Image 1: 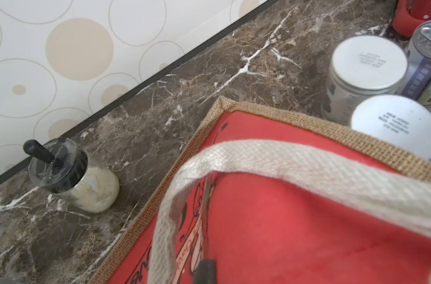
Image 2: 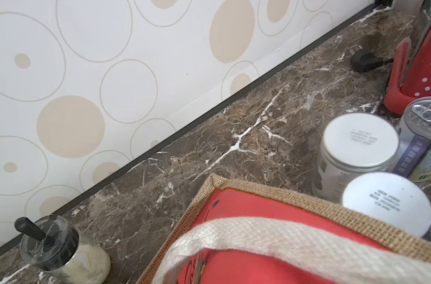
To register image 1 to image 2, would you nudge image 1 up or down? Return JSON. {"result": "down"}
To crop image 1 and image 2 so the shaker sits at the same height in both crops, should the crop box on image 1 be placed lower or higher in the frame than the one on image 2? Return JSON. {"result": "higher"}
